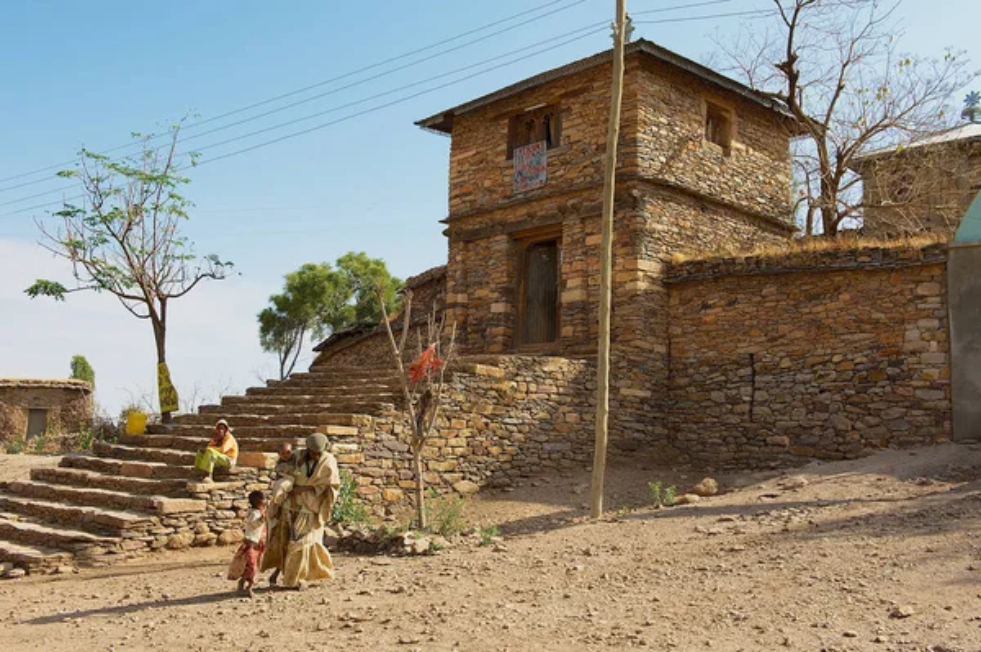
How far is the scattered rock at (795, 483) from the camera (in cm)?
1046.1
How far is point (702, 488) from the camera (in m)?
11.102
